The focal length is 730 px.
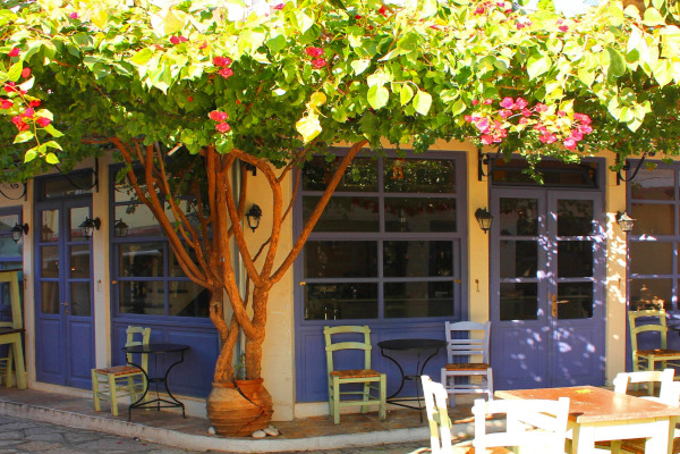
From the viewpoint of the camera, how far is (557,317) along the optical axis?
7.93 meters

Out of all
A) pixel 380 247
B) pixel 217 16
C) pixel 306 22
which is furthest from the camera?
pixel 380 247

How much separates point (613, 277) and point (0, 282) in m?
7.30

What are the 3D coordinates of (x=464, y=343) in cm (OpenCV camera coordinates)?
(127, 119, 750)

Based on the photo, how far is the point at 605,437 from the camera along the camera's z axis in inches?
165

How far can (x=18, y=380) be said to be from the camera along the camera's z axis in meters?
8.97

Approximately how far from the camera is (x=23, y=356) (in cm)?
904

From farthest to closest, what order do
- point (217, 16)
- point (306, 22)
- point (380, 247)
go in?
point (380, 247) > point (217, 16) > point (306, 22)

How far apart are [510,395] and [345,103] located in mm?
2144

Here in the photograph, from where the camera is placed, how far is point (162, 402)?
7.70 metres

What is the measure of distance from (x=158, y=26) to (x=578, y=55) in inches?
90.4

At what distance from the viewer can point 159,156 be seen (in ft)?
21.0

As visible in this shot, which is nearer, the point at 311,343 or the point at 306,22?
the point at 306,22

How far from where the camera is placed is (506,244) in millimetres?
7910

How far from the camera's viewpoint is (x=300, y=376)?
23.9ft

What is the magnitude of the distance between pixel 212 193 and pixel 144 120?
1.84m

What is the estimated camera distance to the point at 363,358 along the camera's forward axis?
7426 millimetres

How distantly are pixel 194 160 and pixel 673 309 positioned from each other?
5.64m

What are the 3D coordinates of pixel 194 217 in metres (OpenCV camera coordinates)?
(-1.55, -0.10, 7.77)

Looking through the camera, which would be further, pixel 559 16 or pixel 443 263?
pixel 443 263

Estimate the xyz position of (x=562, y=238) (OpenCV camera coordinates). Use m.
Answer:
(2.44, 0.13, 8.02)

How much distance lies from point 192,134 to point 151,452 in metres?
3.17

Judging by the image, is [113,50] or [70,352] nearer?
[113,50]
